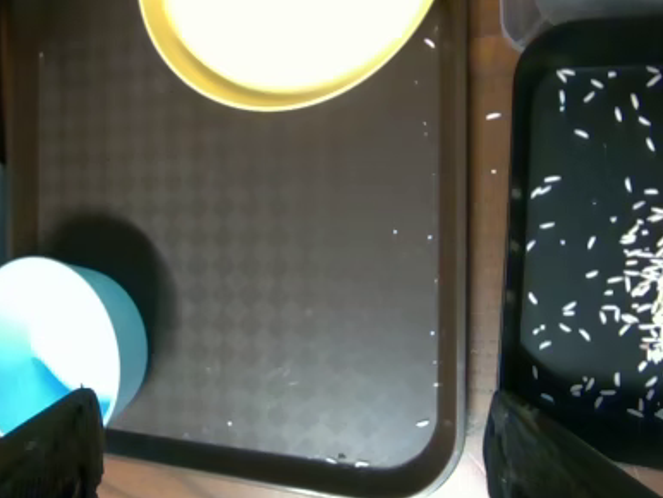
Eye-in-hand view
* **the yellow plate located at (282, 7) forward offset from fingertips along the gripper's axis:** 274 mm
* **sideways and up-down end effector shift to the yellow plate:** 4 mm to the left, 57 mm up
